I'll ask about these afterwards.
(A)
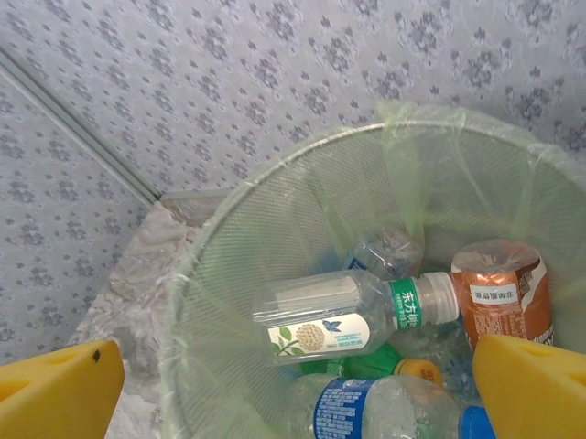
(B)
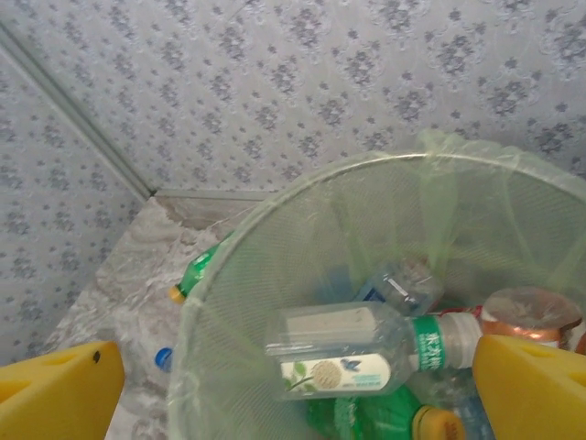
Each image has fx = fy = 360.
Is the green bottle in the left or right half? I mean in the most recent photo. Left
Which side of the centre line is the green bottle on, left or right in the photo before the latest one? Right
